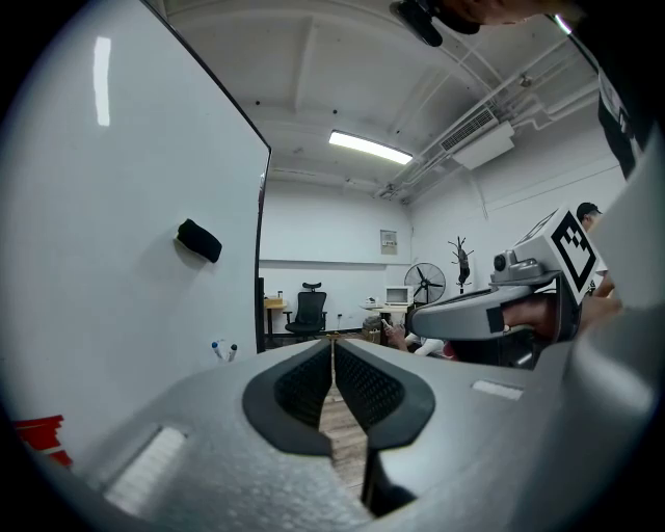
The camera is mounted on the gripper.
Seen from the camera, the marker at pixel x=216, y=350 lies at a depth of 0.3 m.
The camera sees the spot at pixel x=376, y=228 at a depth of 3.3 m.
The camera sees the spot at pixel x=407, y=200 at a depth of 3.5 m.
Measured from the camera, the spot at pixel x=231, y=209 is 0.4 m away.
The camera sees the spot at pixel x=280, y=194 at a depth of 2.8 m.
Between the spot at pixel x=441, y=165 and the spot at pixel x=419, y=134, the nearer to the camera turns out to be the spot at pixel x=419, y=134.
